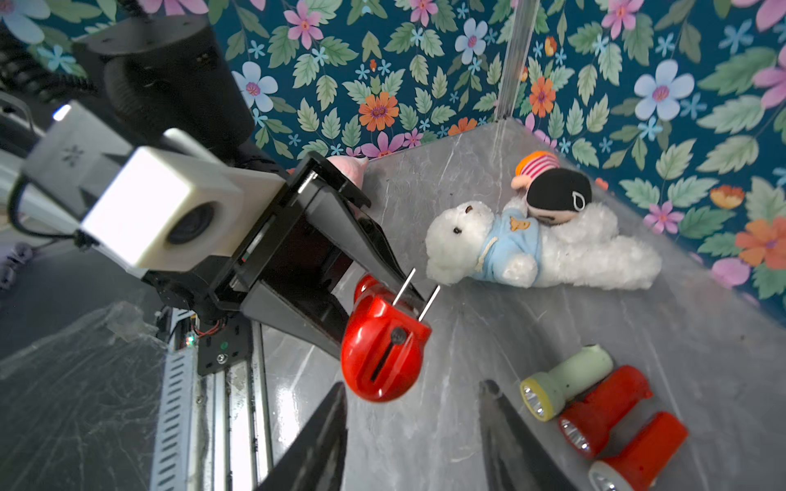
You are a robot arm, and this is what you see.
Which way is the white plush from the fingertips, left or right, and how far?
Best guess: 0.239 metres right.
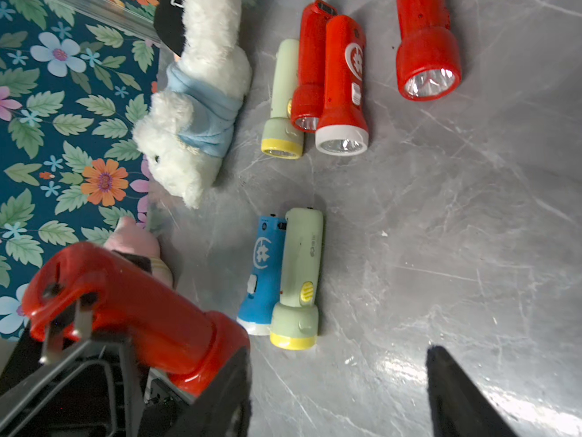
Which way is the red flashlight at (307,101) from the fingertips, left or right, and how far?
Best guess: 0.026 metres left.
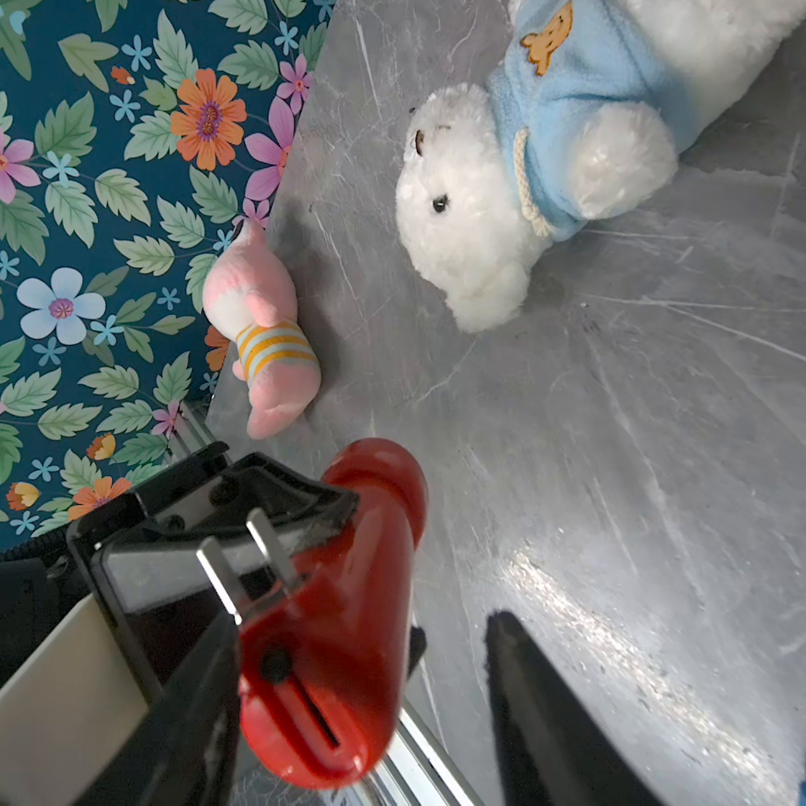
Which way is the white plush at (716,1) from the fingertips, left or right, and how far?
Best guess: 0.147 metres right.
